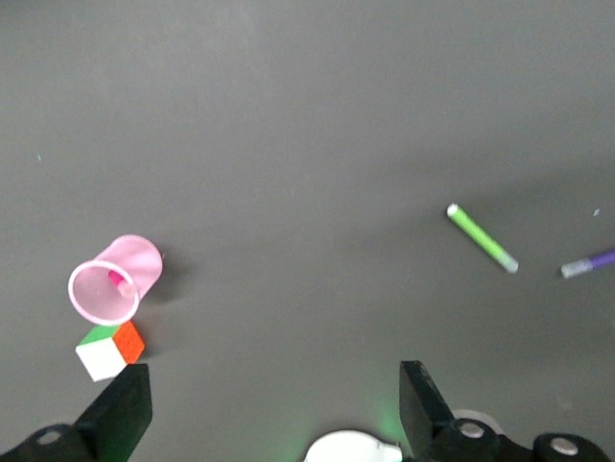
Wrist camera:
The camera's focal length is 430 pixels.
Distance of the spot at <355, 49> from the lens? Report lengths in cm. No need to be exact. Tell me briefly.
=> Close to 51 cm.
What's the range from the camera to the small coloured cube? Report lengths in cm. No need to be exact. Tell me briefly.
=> Depth: 61 cm.
